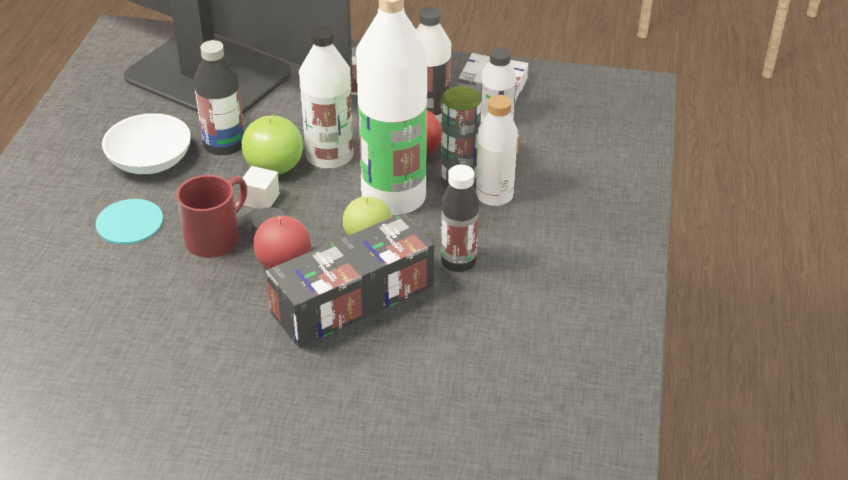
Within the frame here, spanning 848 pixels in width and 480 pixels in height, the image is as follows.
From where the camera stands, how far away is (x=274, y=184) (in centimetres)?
164.0

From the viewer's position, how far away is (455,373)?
1.422 meters

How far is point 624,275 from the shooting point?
5.078 ft

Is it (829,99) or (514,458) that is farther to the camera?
(829,99)

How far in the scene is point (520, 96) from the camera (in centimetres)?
184.0

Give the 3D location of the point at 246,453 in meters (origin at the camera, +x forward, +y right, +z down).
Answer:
(1.333, -0.195, 0.235)

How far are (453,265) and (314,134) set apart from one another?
0.951 ft

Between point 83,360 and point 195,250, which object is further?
point 195,250

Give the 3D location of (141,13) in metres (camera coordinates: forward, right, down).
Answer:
(3.614, -0.843, -0.676)

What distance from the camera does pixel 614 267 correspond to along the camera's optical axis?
1.559m

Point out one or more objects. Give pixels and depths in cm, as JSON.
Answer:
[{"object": "bowl", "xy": [146, 143], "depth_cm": 174.1}, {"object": "bottle", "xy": [498, 79], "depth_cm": 172.3}]

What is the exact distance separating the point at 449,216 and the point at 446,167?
186 millimetres

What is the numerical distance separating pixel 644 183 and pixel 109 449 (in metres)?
0.804

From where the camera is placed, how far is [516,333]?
1.471 metres

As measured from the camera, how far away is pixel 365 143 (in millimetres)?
1575

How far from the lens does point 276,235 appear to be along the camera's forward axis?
150.6cm

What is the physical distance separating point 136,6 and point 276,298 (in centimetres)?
242.4

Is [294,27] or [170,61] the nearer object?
[294,27]
